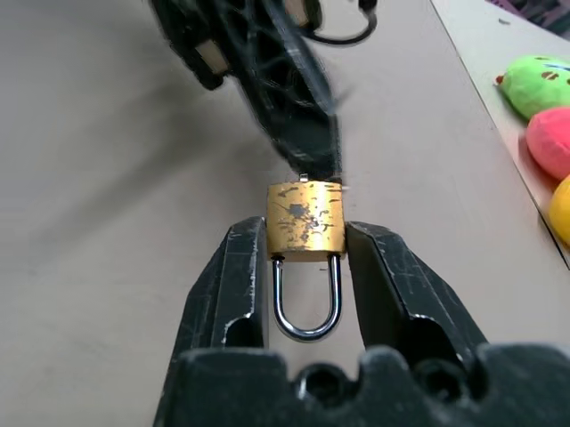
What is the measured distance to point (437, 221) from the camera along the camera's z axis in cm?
22.2

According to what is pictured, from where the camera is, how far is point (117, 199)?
147 millimetres

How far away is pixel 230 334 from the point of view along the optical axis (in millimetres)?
60

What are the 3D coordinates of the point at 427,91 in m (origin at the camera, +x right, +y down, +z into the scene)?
(0.137, -0.113, 0.325)

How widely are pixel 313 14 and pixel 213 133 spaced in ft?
0.251

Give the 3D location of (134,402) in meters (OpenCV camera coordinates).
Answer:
(-0.046, 0.060, 0.110)

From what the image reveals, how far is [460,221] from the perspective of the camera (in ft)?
0.760

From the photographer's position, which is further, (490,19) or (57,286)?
(490,19)

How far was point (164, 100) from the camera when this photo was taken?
0.621 ft

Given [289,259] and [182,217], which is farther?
[182,217]

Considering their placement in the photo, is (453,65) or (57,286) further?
(453,65)

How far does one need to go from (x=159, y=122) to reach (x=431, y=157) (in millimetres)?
193

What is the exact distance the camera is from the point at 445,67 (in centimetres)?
38.0

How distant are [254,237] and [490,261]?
0.635ft

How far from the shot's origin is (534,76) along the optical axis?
0.341 m

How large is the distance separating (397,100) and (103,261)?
0.257m

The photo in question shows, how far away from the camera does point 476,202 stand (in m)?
0.251

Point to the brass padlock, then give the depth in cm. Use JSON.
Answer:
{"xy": [305, 222], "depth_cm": 9.8}
